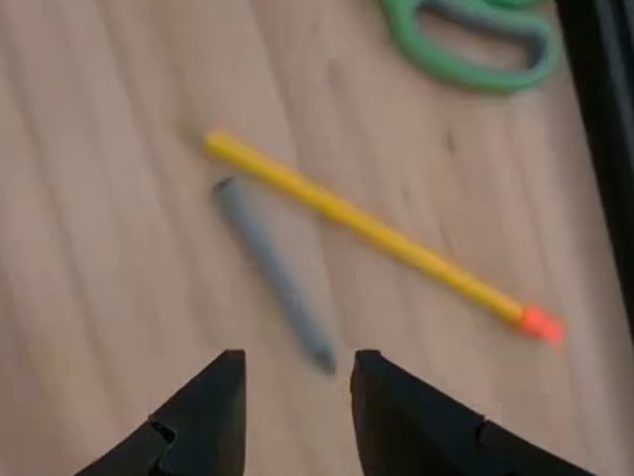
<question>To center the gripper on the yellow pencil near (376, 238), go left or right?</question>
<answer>The answer is right.</answer>
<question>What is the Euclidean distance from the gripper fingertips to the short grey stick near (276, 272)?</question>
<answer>It measures 10.8 cm.</answer>
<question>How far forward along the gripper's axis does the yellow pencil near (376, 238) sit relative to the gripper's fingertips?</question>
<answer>Around 11.8 cm forward.</answer>
